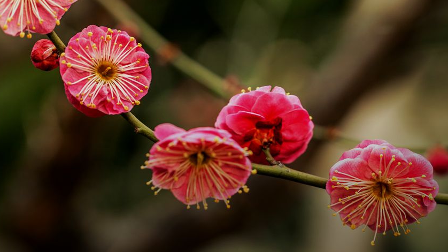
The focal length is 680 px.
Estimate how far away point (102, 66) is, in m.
0.162
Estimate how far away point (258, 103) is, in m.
0.165
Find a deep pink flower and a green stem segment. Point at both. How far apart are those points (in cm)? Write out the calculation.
Deep pink flower: at (381, 188), depth ~ 16.5 cm
Green stem segment: at (323, 183), depth ~ 15.4 cm
Gap across the image ~ 1.7 cm
Depth gap = 16.5 - 15.4 = 1.1 cm
Distance = sqrt(gap across the image**2 + depth gap**2) = sqrt(1.7**2 + 1.1**2) = 2.0 cm
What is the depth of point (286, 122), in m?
0.166
